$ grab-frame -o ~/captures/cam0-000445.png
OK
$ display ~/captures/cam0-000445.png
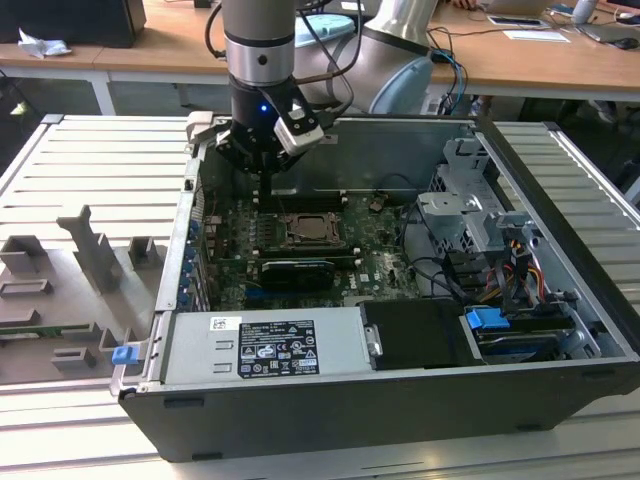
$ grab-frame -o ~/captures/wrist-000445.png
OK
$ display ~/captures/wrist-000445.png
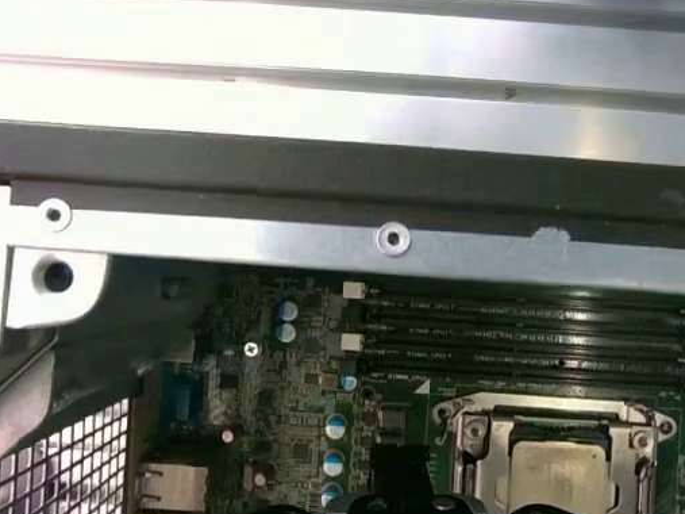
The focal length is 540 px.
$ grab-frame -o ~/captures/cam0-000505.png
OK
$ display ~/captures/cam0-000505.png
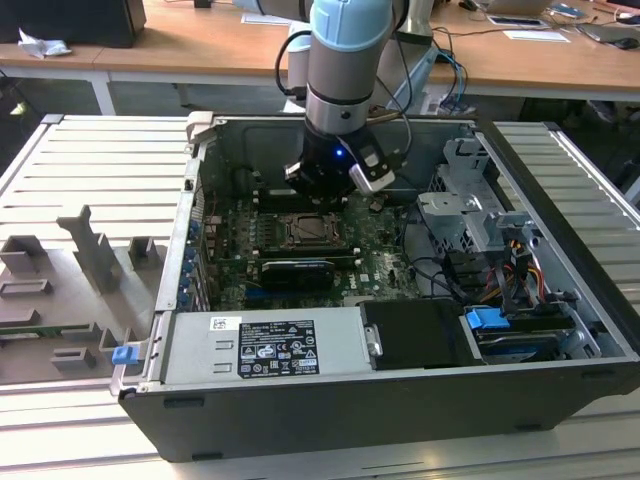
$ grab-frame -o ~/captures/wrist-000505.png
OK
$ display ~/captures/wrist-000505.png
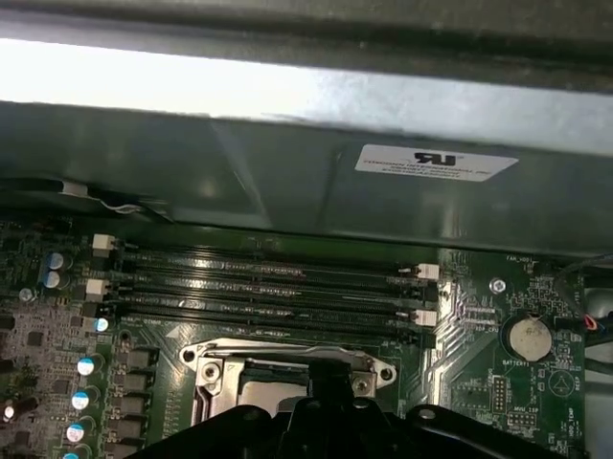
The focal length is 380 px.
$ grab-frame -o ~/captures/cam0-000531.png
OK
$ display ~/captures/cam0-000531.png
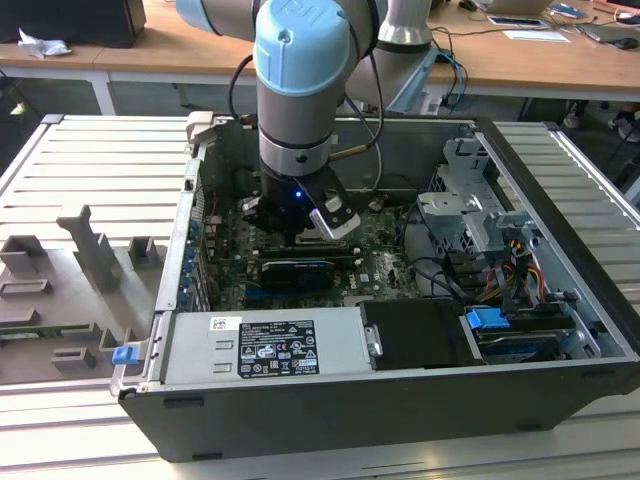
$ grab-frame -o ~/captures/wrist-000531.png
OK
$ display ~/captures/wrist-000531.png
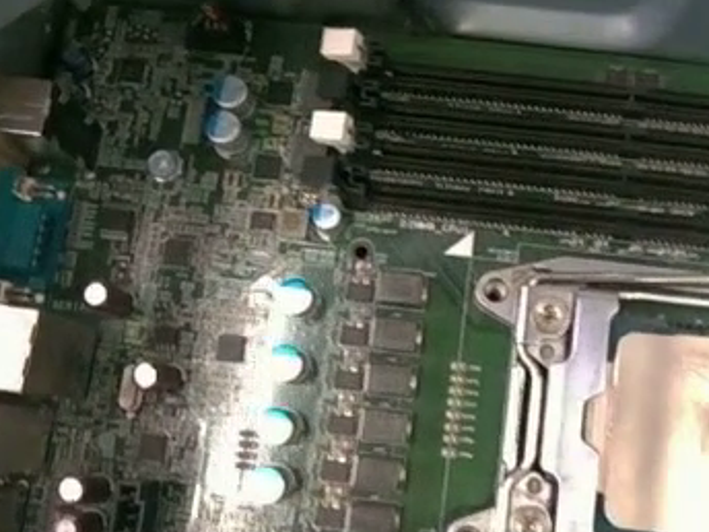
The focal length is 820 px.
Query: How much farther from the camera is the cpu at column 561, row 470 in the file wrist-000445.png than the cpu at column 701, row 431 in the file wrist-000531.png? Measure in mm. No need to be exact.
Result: 44 millimetres.
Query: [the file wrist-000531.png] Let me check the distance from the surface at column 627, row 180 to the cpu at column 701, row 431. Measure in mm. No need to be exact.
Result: ~60 millimetres.
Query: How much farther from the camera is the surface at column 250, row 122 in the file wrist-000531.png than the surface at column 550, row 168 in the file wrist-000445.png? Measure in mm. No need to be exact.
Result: 127 millimetres.
